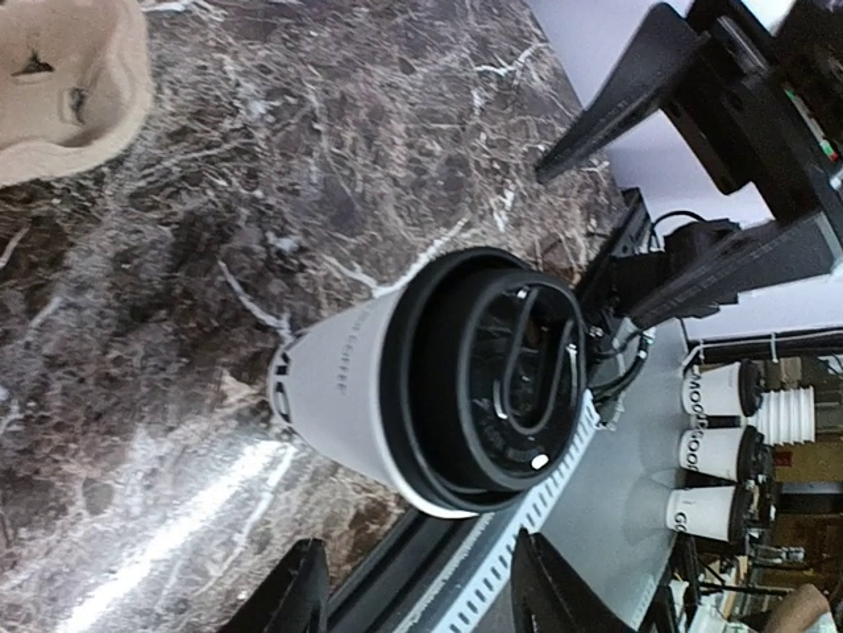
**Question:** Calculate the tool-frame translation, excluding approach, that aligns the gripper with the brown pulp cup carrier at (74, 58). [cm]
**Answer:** Left by 16.6 centimetres, up by 14.0 centimetres.

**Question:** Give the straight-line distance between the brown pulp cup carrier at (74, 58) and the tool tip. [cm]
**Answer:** Roughly 25.1 centimetres.

